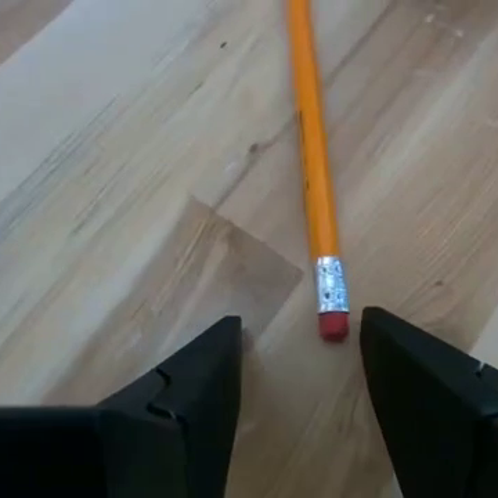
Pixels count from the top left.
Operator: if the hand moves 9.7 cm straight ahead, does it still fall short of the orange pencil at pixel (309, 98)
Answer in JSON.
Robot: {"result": false}
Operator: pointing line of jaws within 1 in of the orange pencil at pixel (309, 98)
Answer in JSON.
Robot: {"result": false}
